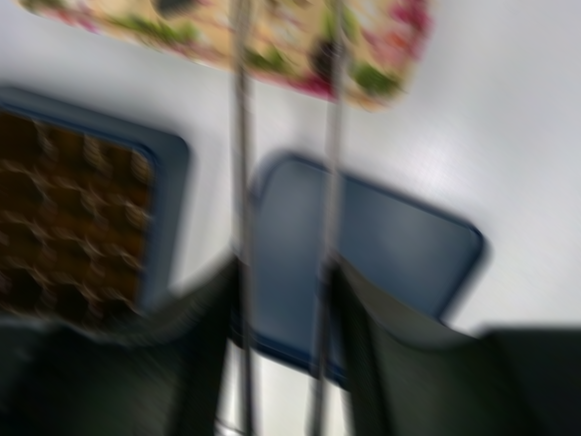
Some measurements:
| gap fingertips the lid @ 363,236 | 15.2cm |
